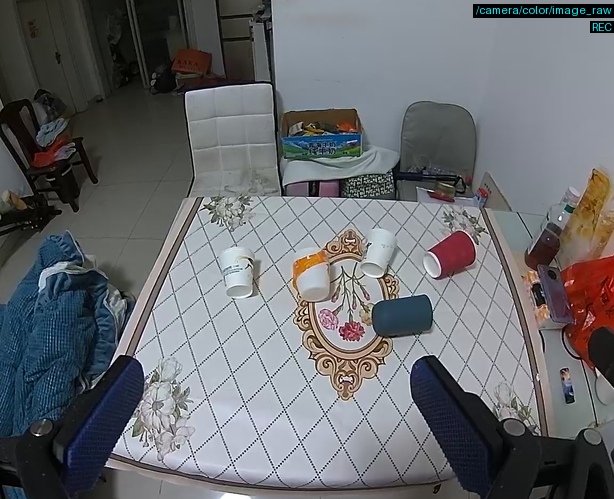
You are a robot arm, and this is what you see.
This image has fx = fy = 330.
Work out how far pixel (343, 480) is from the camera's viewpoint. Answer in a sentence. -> Looking through the camera, pixel (343, 480) is about 421mm away.
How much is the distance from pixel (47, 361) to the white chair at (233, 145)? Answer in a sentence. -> The real-world distance between pixel (47, 361) and the white chair at (233, 145) is approximately 1177mm.
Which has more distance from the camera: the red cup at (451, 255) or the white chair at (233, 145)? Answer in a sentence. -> Ranking the white chair at (233, 145) and the red cup at (451, 255) by depth, the farther comes out as the white chair.
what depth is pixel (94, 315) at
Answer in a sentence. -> Looking through the camera, pixel (94, 315) is about 960mm away.
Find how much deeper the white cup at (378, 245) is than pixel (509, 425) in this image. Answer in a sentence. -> With pixel (509, 425) set to zero depth, the white cup at (378, 245) sits at 622mm.
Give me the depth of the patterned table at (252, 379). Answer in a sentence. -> Looking through the camera, the patterned table at (252, 379) is about 540mm away.
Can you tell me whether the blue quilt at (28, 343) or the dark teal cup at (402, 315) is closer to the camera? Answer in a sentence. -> Comparing the blue quilt at (28, 343) with the dark teal cup at (402, 315), the nearer to the camera is the dark teal cup.
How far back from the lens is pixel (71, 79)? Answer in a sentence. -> Pixel (71, 79) sits 3213mm from the camera.
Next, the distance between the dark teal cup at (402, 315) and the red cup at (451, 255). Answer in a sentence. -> From the dark teal cup at (402, 315) to the red cup at (451, 255) it is 209mm.
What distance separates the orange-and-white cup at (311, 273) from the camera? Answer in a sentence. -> Measured from the camera, the orange-and-white cup at (311, 273) is 633mm away.
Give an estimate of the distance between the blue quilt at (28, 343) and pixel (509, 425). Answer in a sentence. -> The straight-line distance between the blue quilt at (28, 343) and pixel (509, 425) is 1252mm.
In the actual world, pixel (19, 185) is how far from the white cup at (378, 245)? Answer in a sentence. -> Going straight from pixel (19, 185) to the white cup at (378, 245) covers 2529mm.
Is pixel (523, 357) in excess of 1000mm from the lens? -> No.
